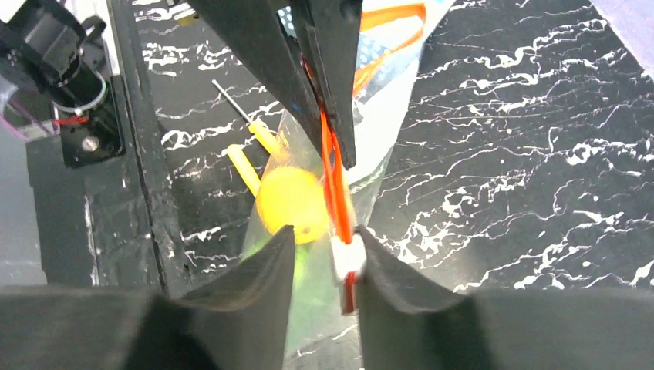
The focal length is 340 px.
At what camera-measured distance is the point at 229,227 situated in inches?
15.43

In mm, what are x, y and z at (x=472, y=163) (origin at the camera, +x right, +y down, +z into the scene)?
(189, -33, 435)

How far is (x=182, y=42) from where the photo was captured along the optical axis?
48.0 centimetres

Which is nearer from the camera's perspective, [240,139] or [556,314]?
[556,314]

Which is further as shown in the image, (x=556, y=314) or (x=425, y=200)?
(x=425, y=200)

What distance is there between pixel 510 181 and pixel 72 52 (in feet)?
1.735

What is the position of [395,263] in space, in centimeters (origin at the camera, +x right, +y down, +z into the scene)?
(2.2, 2.5, 11.0)

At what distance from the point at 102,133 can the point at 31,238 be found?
144mm

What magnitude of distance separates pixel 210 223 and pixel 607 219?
49.1 cm

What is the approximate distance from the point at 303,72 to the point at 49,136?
0.457 metres

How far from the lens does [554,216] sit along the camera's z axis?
0.415m

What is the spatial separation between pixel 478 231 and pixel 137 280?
0.400 metres

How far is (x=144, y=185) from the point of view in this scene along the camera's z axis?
41.0 centimetres

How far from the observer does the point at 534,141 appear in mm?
451

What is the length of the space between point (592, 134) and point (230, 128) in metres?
0.495

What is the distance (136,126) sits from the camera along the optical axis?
435mm

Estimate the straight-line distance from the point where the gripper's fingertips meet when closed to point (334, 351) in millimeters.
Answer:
255

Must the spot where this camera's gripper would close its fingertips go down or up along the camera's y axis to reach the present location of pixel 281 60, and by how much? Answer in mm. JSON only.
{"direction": "up", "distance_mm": 61}

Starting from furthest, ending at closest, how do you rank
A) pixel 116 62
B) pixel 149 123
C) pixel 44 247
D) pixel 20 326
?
1. pixel 116 62
2. pixel 149 123
3. pixel 44 247
4. pixel 20 326

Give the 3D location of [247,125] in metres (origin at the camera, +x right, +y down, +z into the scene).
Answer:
(-0.105, -0.083, 0.439)

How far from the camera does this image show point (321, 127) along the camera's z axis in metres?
0.138

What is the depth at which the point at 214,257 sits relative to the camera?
0.379 metres

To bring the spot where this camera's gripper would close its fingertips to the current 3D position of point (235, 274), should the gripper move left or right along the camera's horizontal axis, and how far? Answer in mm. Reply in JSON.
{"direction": "left", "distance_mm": 23}

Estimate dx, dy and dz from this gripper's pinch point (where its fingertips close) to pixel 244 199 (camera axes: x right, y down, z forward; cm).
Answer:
(-9.9, -0.6, 25.5)

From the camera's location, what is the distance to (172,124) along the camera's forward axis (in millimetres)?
435

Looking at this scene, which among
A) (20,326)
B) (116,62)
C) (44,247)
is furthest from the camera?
(116,62)
